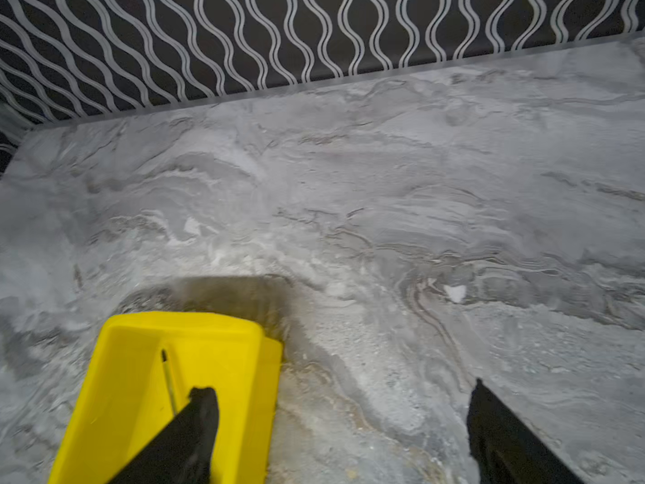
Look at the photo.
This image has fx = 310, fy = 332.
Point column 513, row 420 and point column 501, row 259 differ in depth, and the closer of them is point column 513, row 420.
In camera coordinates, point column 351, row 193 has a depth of 390 mm.
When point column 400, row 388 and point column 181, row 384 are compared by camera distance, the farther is point column 181, row 384.
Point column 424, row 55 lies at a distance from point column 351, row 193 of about 250 mm.
